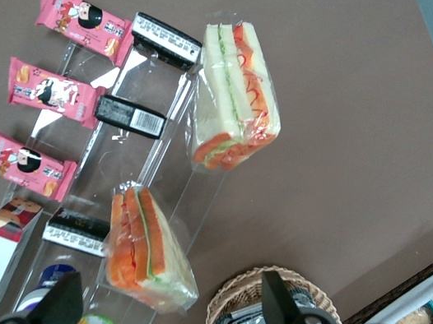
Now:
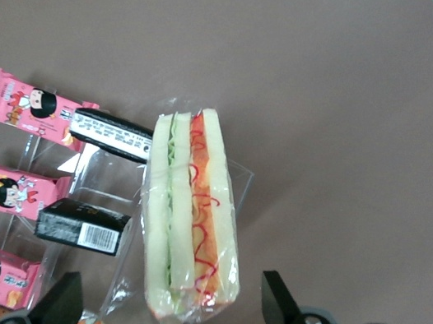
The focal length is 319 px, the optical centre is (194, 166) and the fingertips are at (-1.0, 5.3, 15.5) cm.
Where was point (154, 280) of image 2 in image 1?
[226, 116]
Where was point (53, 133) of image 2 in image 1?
[97, 43]
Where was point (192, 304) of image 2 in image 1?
[252, 131]
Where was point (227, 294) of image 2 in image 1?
[274, 128]
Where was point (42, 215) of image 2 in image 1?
[102, 100]
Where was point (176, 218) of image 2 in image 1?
[235, 83]
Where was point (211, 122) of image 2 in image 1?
[249, 31]
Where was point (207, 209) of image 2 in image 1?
[256, 81]
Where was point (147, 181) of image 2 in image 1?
[208, 62]
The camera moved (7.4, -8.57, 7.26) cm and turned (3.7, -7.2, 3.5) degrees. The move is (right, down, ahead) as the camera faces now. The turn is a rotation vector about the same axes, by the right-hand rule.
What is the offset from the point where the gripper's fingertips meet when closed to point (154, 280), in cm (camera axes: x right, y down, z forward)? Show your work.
In image 1: (226, 116)
Lens distortion: small
With the camera's turn undone = (226, 116) rotated by (-3.7, 7.2, -3.5) degrees = (264, 133)
Disparity in y = 133 - 280 = -147 px
Pixels from centre = 133 - 166 = -33 px
Depth = (focal length * move down - pixels from centre * move ahead) / disparity = (319 * (-8.57) - (-33) * 7.26) / (-147) = (-2733.83 - (-239.58)) / (-147) = -2494.25 / (-147) = 17.0 cm
Right of the camera = (x - centre x) * depth / focal length = (154 - 194) * 17.0 / 319 = -2.1 cm
Down from the camera = (y - centre y) * depth / focal length = (280 - 166) * 17.0 / 319 = 6.1 cm
Offset = (right, down, depth) - fingertips = (-2.1, 6.1, 17.0) - (-1.0, 5.3, 15.5) = (-1.1, 0.8, 1.5) cm
Between the fingers? maybe
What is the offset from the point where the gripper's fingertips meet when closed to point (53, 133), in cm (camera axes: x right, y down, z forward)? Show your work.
In image 1: (97, 43)
Lens distortion: small
With the camera's turn undone = (97, 43) rotated by (-3.7, 7.2, -3.5) degrees = (135, 74)
Disparity in x = 135 - 53 = 82 px
Pixels from centre = 135 - 194 = -59 px
Depth = (focal length * move right - pixels from centre * move ahead) / disparity = (319 * 7.4 - (-59) * 7.26) / 82 = (2360.6 - (-428.34)) / 82 = 2788.94 / 82 = 34.0 cm
Right of the camera = (x - centre x) * depth / focal length = (53 - 194) * 34.0 / 319 = -15.0 cm
Down from the camera = (y - centre y) * depth / focal length = (133 - 166) * 34.0 / 319 = -3.5 cm
Offset = (right, down, depth) - fingertips = (-15.0, -3.5, 34.0) - (-1.0, 5.3, 15.5) = (-14.0, -8.8, 18.5) cm
Between the fingers? no
